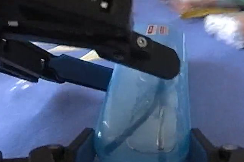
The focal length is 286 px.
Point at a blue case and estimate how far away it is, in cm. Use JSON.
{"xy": [144, 128], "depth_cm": 13.2}
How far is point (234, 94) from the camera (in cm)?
21.6
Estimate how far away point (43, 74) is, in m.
0.187
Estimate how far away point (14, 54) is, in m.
0.167
